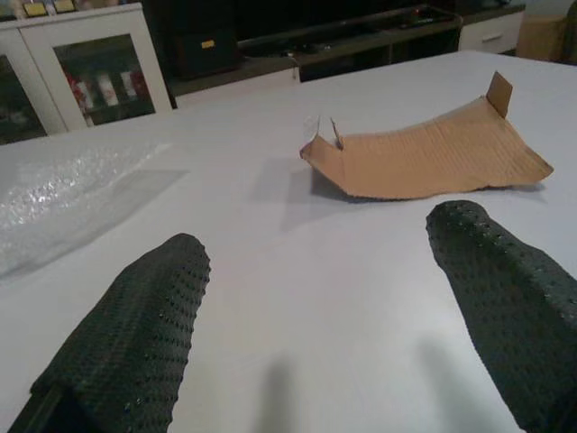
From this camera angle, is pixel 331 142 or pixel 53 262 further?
pixel 331 142

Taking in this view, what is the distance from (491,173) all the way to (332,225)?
14.3cm

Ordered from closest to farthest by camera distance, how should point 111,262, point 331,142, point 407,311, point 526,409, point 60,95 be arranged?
point 526,409
point 407,311
point 111,262
point 331,142
point 60,95

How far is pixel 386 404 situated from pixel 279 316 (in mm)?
72

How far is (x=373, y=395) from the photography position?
6.29 inches

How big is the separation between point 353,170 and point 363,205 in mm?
59

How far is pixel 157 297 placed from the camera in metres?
0.069

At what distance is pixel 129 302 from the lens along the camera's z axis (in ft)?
0.215

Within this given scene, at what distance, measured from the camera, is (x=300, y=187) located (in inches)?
13.17

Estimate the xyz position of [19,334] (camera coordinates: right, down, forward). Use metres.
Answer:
(-0.166, 0.072, 0.223)

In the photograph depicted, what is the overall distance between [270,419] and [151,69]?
1213 mm

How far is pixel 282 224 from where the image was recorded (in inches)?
11.33

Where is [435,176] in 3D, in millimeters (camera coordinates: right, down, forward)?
(123, -34, 315)

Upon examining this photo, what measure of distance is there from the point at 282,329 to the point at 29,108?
1.210 meters

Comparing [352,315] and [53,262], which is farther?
[53,262]

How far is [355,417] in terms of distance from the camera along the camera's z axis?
0.153 meters

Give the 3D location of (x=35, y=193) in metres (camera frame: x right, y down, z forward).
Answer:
(-0.246, -0.022, 0.352)

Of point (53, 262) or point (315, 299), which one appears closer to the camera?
point (315, 299)

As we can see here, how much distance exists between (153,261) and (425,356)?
142 mm

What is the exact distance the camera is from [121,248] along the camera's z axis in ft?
0.953

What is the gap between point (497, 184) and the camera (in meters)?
0.288

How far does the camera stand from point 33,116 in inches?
42.49

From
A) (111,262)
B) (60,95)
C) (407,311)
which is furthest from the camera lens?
(60,95)
